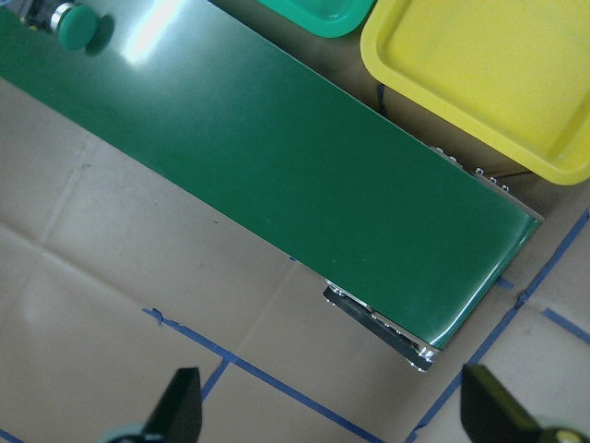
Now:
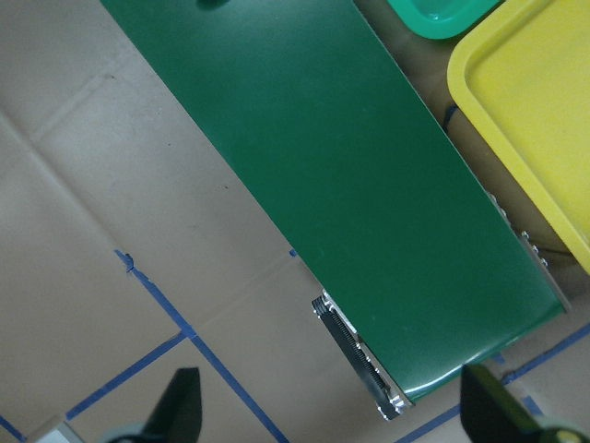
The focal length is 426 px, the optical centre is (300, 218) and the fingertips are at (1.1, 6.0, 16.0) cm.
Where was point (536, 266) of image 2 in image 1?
[499, 193]
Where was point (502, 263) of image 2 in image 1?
[468, 202]
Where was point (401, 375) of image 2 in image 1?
[420, 329]
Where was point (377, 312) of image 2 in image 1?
[379, 282]
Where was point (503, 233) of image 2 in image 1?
[458, 177]
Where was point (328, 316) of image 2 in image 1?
[341, 300]
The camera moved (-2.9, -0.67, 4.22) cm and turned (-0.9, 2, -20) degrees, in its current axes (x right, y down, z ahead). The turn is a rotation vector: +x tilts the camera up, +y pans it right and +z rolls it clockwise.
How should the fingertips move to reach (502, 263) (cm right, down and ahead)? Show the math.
Same point in image 1: (468, 202)
Lens distortion: small
Without the rotation = (468, 202) rotated by (0.9, -2, 20) degrees = (448, 251)
Parallax in x = 448 − 502 = -54 px
Pixels from centre = 448 − 300 = 148 px
Depth = (focal length × move right − pixels from centre × move ahead) ÷ parallax = (426 × (-2.9) − 148 × 4.22) ÷ (-54) = (-1235.4 − 624.56) ÷ (-54) = -1859.96 ÷ (-54) = 34.4 cm
Right of the camera = (x − centre x) × depth ÷ focal length = (502 − 300) × 34.4 ÷ 426 = 16.3 cm
Down from the camera = (y − centre y) × depth ÷ focal length = (263 − 218) × 34.4 ÷ 426 = 3.6 cm
Offset = (right, down, depth) − fingertips = (16.3, 3.6, 34.4) − (1.1, 6.0, 16.0) = (15.2, -2.4, 18.4) cm
Between the fingers? no
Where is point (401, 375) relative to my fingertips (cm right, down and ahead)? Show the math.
Same point in image 1: (420, 329)
Lens distortion: small
Without the rotation = (420, 329) rotated by (0.9, -2, 20) degrees = (361, 353)
Parallax in x = 361 − 401 = -40 px
Pixels from centre = 361 − 300 = 61 px
Depth = (focal length × move right − pixels from centre × move ahead) ÷ parallax = (426 × (-2.9) − 61 × 4.22) ÷ (-40) = (-1235.4 − 257.42) ÷ (-40) = -1492.82 ÷ (-40) = 37.3 cm
Right of the camera = (x − centre x) × depth ÷ focal length = (401 − 300) × 37.3 ÷ 426 = 8.8 cm
Down from the camera = (y − centre y) × depth ÷ focal length = (375 − 218) × 37.3 ÷ 426 = 13.7 cm
Offset = (right, down, depth) − fingertips = (8.8, 13.7, 37.3) − (1.1, 6.0, 16.0) = (7.7, 7.7, 21.3) cm
Between the fingers? no
